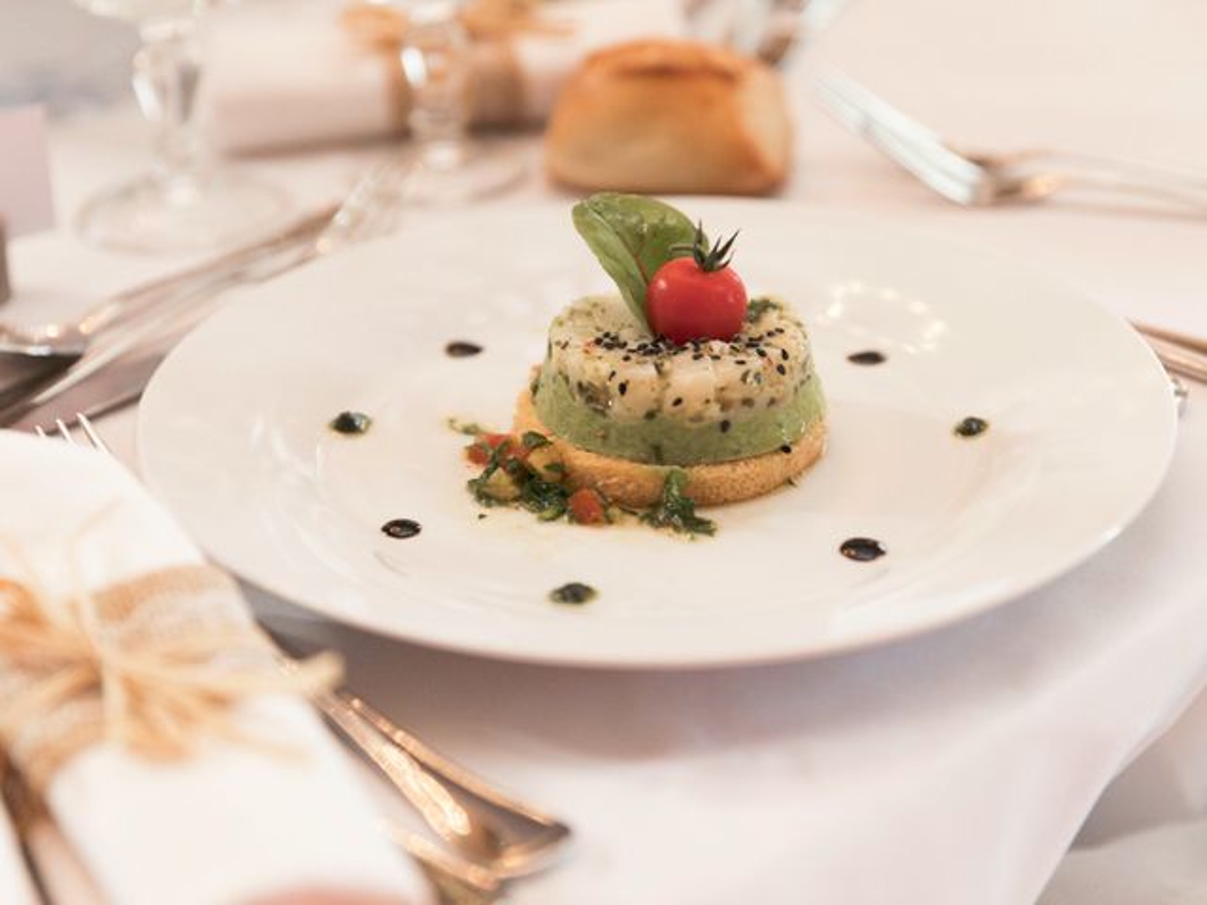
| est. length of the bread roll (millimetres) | 89 |
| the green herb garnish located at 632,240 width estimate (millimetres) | 28 |
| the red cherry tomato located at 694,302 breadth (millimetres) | 28 |
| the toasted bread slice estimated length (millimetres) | 83 |
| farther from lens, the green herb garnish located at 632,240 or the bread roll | bread roll |
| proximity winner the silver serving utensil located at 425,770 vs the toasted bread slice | silver serving utensil |
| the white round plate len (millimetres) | 287 |
